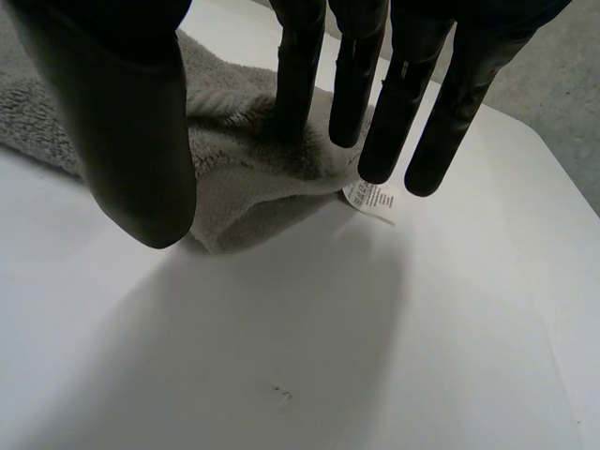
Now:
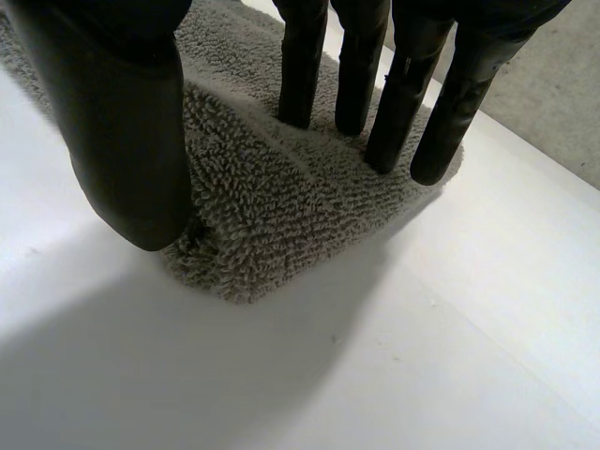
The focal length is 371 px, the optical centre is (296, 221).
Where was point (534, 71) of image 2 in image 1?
out of view
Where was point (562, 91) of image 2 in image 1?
out of view
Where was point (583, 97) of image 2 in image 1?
out of view
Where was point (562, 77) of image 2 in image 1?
out of view
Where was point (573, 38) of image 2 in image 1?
out of view
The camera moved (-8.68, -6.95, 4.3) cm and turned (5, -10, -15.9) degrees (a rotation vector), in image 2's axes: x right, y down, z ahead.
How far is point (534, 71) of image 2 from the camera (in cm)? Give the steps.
In image 1: out of view, so can't triangulate
Estimated depth ≈ 56.2 cm
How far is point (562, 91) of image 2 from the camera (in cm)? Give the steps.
In image 1: out of view, so can't triangulate
Estimated depth ≈ 55.1 cm
